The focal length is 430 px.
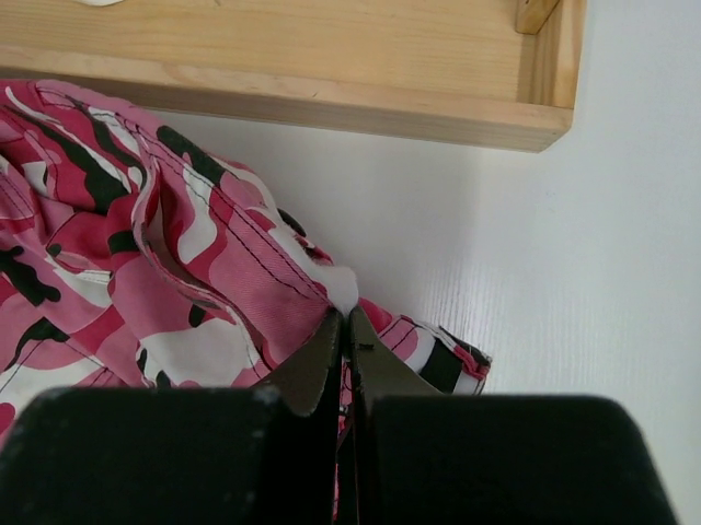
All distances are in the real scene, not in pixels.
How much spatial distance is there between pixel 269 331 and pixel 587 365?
288 millimetres

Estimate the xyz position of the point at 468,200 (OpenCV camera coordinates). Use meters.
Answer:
(0.092, -0.049, 0.340)

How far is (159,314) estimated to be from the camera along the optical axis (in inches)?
9.16

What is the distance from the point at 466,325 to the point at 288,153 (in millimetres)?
196

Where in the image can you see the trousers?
(165, 284)

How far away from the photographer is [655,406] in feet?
1.092

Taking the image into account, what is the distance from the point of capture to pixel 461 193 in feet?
1.118

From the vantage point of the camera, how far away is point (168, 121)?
0.348m

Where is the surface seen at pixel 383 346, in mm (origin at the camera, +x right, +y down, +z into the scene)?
(8, 20, 104)

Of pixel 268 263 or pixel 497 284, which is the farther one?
pixel 497 284

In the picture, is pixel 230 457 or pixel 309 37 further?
pixel 309 37

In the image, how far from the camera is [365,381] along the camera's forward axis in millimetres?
82

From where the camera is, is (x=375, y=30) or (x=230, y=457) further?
(x=375, y=30)

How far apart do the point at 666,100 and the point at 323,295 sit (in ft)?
1.177

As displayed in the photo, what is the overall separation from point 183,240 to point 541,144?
268mm

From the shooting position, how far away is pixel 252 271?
0.155 metres

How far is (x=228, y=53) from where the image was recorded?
344 mm

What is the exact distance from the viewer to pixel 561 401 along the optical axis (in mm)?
34
